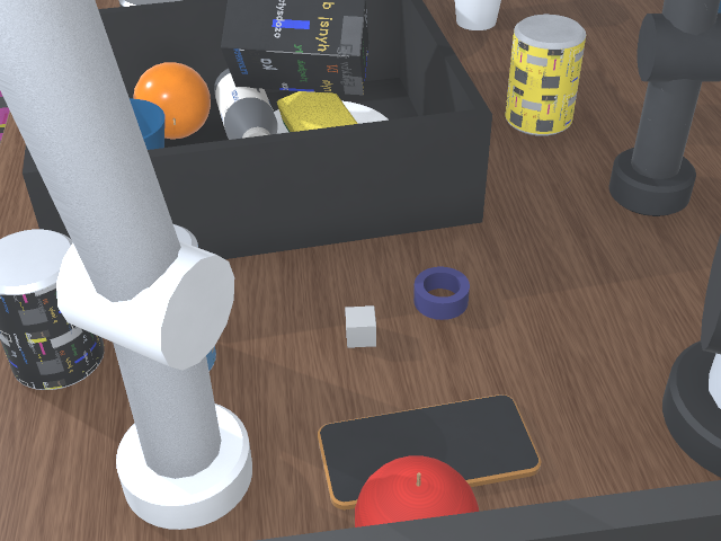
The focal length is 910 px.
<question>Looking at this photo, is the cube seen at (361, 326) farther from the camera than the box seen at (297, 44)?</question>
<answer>No.</answer>
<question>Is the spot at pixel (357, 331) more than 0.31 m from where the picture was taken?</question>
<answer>Yes.</answer>
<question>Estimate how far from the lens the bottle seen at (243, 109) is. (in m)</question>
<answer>0.901 m.</answer>
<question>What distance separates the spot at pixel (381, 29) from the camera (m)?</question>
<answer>1.046 m.</answer>
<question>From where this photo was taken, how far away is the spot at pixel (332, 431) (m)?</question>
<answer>0.680 m.</answer>
